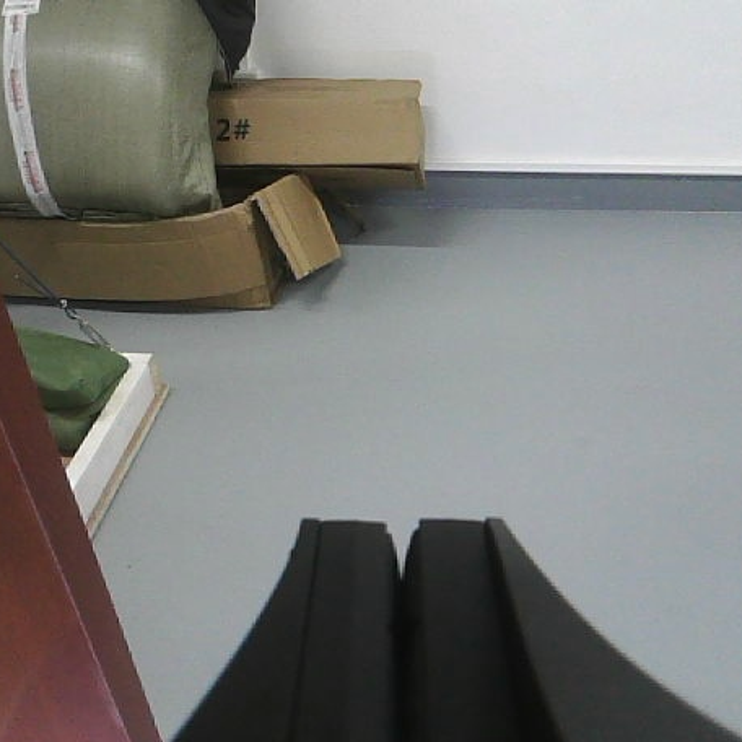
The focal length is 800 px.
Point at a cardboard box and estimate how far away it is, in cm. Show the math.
Position in the image: (353, 130)
Edge pixels: (317, 80), (317, 184)
Apparent span = 184 - 80 = 104 px
True span: about 27.3 cm
Depth = focal length * true span / apparent span = 800 * 27.3 / 104 = 210.0 cm
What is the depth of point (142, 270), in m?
1.797
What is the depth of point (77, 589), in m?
0.590
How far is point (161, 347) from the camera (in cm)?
177.9
